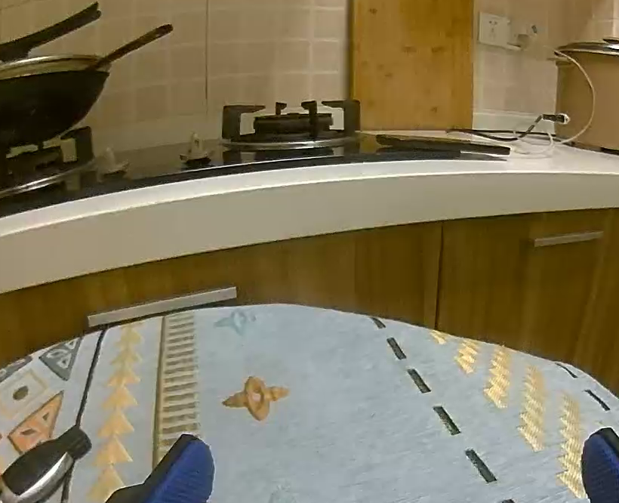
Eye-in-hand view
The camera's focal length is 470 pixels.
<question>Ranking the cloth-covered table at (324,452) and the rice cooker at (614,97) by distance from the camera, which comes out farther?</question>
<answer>rice cooker</answer>
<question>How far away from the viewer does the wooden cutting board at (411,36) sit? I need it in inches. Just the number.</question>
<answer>37.9</answer>
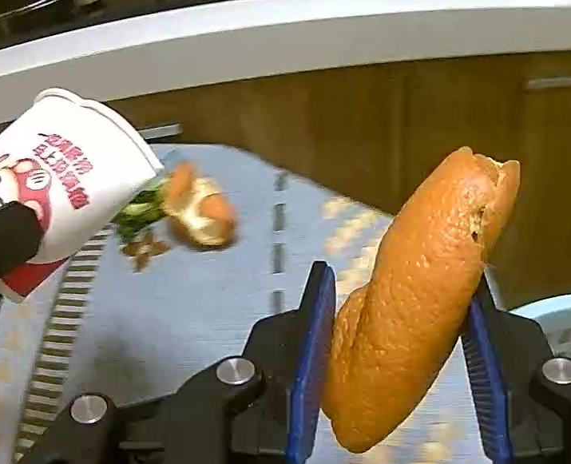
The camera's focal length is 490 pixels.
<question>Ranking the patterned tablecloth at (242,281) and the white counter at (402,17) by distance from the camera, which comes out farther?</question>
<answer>white counter</answer>
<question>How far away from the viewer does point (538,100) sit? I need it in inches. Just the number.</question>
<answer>18.7</answer>
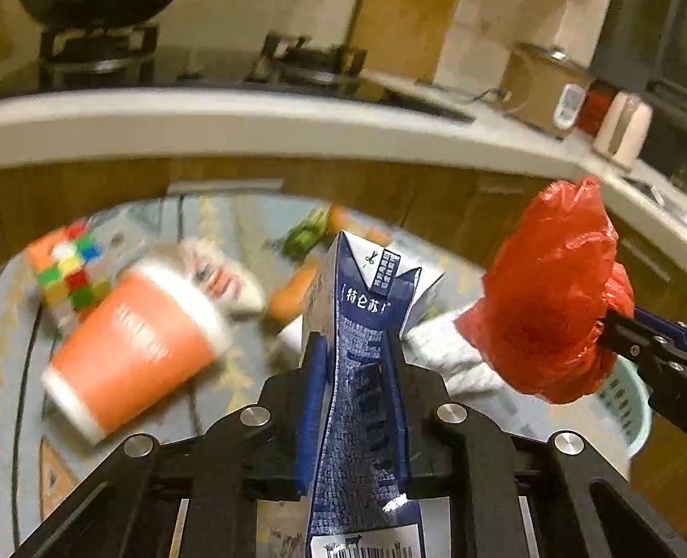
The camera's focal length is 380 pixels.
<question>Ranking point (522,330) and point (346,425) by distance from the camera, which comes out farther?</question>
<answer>point (522,330)</answer>
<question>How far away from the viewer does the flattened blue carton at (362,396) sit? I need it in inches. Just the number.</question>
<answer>4.3</answer>
